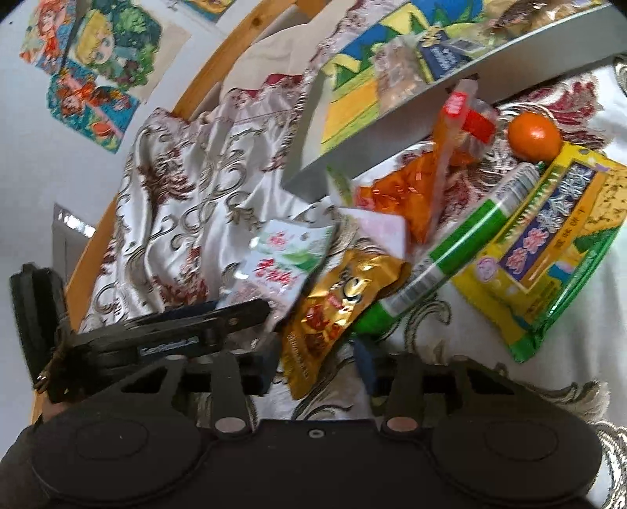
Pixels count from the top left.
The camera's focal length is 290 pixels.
- Going by depth from the camera, is the point at (380,147) the nearer one relative to the point at (556,309)?
(a) No (b) Yes
- (a)
- Estimate the distance between the camera and the point at (81,352).
(a) 126 millimeters (b) 90 millimeters
- (a)
- If I'm looking through this camera, how far away is the point at (211,299)?
(a) 465 millimeters (b) 282 millimeters (c) 171 millimeters
- (b)
- Please compute the straight-line distance between the point at (81,352) and the point at (481,192).
(a) 257 millimeters (b) 953 millimeters (c) 495 millimeters (d) 134 millimeters
- (a)
